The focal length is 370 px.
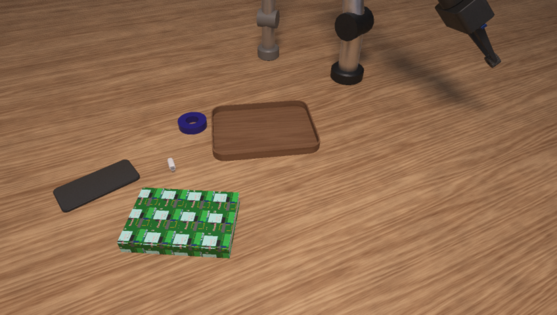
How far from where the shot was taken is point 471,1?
2.355ft

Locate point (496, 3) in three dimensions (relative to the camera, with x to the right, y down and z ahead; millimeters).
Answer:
(960, -679, 1644)

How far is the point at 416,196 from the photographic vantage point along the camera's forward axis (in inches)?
30.37

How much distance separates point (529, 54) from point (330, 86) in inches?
28.94

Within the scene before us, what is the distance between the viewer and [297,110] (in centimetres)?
99.6

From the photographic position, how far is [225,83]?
1104 mm

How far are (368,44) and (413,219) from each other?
2.571ft

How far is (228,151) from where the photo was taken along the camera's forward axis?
0.87 meters

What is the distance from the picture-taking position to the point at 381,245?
680 millimetres

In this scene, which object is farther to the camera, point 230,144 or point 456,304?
point 230,144

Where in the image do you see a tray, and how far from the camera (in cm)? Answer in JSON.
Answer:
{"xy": [263, 130], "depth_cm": 92.7}

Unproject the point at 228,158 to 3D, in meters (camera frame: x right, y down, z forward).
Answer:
(-0.112, 0.002, 0.841)

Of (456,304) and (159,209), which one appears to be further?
(159,209)

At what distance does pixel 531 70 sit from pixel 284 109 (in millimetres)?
825

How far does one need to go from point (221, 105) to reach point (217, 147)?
152mm

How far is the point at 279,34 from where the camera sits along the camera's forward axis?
1.37 m

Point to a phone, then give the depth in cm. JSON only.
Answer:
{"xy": [95, 185], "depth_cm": 77.2}

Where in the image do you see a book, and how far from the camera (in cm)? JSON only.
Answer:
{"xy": [181, 223], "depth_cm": 67.7}

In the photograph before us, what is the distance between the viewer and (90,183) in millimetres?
776

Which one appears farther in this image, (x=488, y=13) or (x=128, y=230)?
(x=488, y=13)
